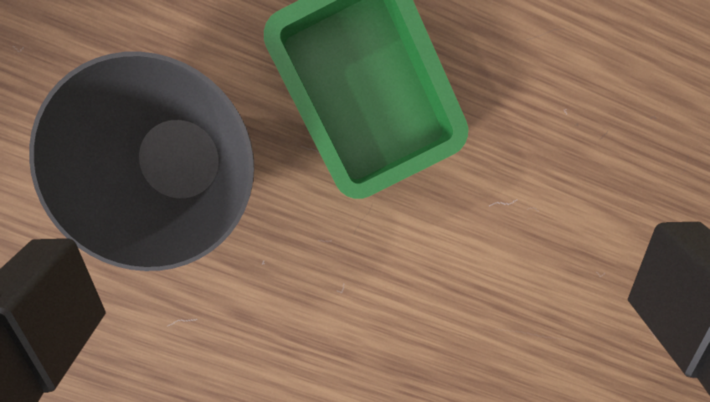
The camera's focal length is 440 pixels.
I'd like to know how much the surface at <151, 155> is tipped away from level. around 0°
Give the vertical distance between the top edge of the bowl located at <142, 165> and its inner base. around 41 millimeters
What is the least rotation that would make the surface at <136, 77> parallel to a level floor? around 63°
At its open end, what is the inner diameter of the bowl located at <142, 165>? around 85 millimeters
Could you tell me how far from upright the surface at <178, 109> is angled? around 42°
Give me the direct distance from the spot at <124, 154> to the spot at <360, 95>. around 118 millimeters
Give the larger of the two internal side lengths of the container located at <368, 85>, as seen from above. around 76 millimeters
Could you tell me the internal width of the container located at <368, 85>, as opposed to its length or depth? around 52 millimeters
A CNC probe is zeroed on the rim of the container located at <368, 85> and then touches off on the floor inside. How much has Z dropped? around 20 millimeters
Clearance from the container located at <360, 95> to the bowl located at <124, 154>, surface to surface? around 24 millimeters
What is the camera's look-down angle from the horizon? around 81°
